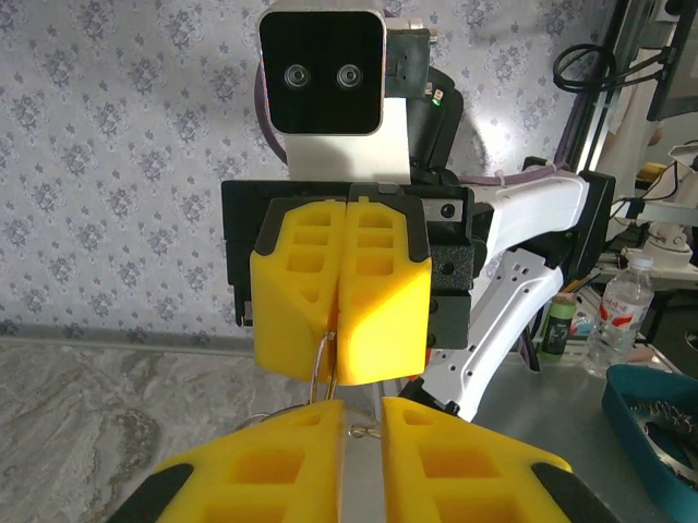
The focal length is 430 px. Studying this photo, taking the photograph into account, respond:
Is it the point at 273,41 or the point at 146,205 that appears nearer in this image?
the point at 273,41

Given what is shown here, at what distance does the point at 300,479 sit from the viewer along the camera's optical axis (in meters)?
0.061

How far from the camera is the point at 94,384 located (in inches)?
24.67

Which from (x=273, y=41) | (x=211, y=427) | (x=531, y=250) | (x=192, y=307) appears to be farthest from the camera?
(x=192, y=307)

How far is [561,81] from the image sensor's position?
471 mm

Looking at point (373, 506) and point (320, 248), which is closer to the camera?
point (320, 248)

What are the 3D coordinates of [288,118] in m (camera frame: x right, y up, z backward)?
(-0.024, 0.052, -0.155)

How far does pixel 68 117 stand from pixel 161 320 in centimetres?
36.6

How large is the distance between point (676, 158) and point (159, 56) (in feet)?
2.291

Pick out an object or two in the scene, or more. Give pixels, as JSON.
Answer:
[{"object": "keyring", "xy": [321, 366]}]

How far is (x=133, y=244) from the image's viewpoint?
2.358ft

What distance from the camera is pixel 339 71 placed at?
0.146 m

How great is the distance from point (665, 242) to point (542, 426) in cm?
80.3

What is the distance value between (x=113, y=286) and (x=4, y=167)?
24.2 cm

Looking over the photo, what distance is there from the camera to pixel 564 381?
733mm

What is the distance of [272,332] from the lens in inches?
4.42

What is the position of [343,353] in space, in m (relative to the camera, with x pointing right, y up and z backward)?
(-0.003, -0.021, -0.097)

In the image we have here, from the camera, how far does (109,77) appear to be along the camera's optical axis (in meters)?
0.609
